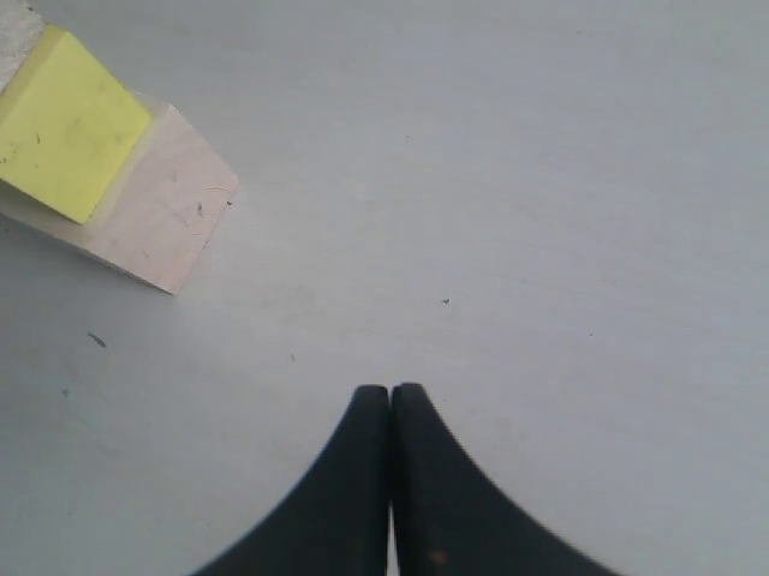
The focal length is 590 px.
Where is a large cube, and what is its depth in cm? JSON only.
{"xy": [162, 222], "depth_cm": 30.4}
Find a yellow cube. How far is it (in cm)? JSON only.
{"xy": [65, 120], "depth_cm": 23.9}
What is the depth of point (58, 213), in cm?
25.4
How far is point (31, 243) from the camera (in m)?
0.367
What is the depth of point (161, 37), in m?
0.400
